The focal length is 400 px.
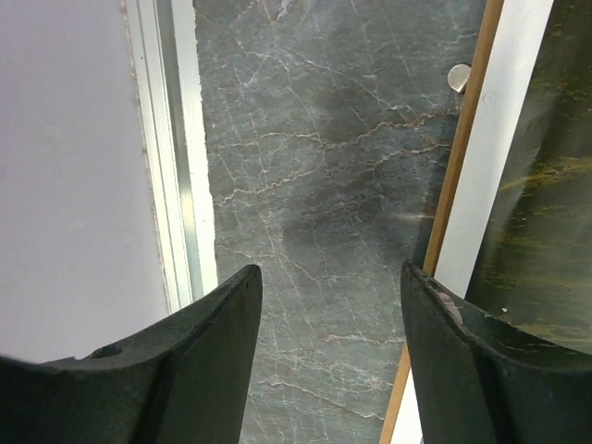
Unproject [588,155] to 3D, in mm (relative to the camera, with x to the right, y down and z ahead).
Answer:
(84, -19, 106)

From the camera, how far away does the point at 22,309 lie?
0.207 meters

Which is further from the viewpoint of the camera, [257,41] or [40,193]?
[40,193]

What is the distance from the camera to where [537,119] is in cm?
11.0

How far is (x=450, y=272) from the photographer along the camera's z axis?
0.138 meters

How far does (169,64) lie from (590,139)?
0.538 ft

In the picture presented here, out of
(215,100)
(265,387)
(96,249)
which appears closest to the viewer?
(215,100)

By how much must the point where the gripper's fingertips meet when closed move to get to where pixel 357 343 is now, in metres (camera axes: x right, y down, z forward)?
(0.014, 0.033, 0.022)

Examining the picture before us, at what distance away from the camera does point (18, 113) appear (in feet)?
0.624

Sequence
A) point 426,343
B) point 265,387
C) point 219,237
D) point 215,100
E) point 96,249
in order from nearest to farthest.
1. point 426,343
2. point 215,100
3. point 219,237
4. point 265,387
5. point 96,249

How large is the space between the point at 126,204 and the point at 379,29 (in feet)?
0.616

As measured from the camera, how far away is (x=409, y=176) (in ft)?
0.444

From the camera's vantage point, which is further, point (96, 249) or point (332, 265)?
point (96, 249)

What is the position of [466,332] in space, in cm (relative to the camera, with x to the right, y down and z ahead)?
(3.6, 2.3, 8.1)

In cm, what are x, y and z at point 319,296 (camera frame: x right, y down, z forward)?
(1.0, 3.2, 17.1)

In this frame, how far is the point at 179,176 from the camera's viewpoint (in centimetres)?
20.3

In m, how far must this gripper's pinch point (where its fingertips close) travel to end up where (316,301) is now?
0.029

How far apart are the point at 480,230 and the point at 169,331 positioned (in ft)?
0.325

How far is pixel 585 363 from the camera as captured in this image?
0.057m

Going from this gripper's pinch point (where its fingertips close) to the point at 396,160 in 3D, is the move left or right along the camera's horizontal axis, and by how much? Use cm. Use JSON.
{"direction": "right", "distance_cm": 2.2}

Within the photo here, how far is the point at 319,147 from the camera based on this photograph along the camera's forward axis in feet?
0.483

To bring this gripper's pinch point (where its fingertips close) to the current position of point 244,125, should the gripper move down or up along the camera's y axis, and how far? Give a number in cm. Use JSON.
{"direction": "up", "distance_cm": 5.7}

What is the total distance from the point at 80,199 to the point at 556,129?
0.222m

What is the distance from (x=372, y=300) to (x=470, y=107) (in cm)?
8.2

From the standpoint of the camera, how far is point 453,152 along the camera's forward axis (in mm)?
126

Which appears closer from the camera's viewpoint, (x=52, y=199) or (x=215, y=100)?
(x=215, y=100)

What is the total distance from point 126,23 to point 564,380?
25.4 centimetres
